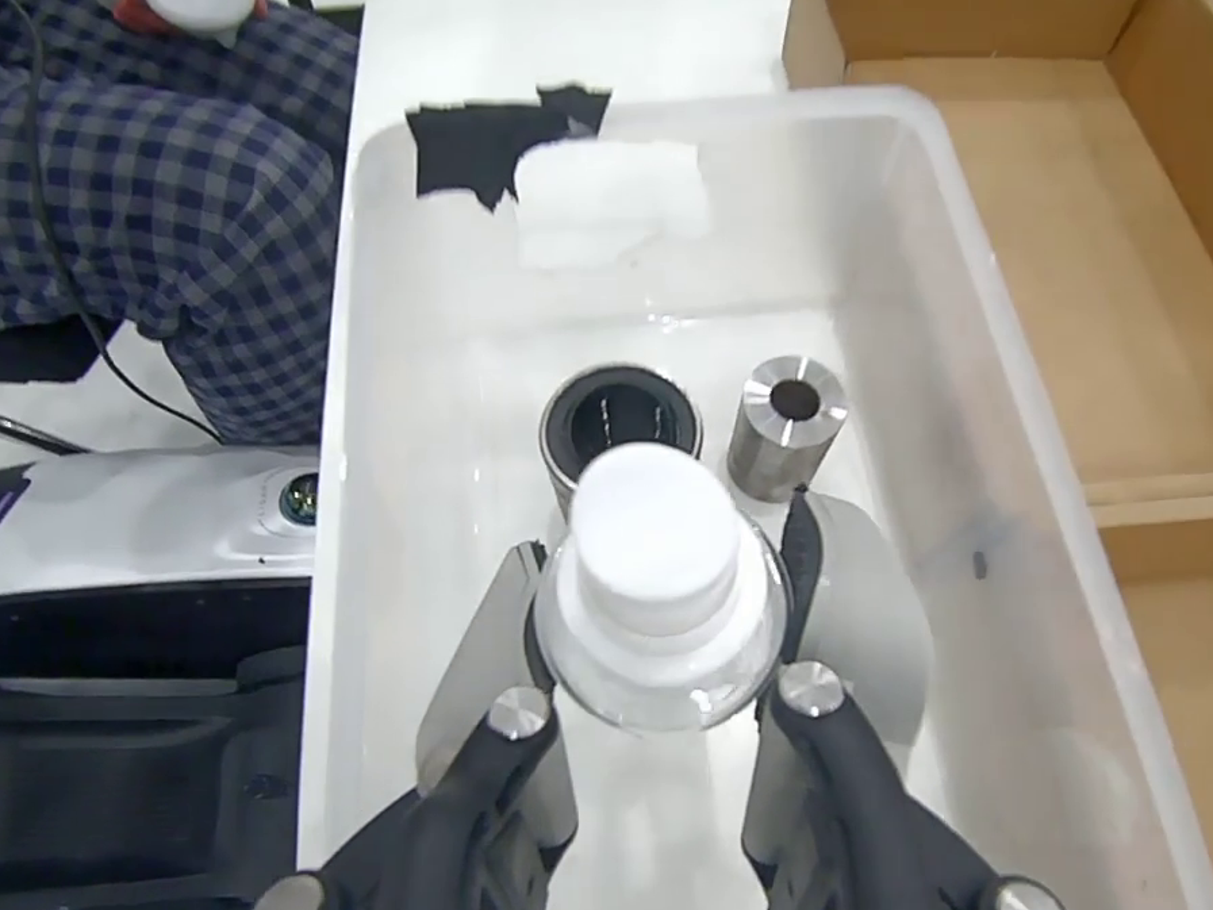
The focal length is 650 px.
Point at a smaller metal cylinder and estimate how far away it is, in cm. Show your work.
Location: (790, 417)
Opposite edges: (739, 403), (825, 452)
Span in the image = sqrt((825 - 739)**2 + (452 - 403)**2) = 99 px
True span ~ 3.5 cm
Depth = focal length * true span / span in the image = 650 * 3.5 / 99 = 23.0 cm
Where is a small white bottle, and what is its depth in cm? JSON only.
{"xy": [663, 595], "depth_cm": 8.1}
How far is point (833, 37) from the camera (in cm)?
27.9
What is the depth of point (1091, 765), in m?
0.162
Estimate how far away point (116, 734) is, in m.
0.517
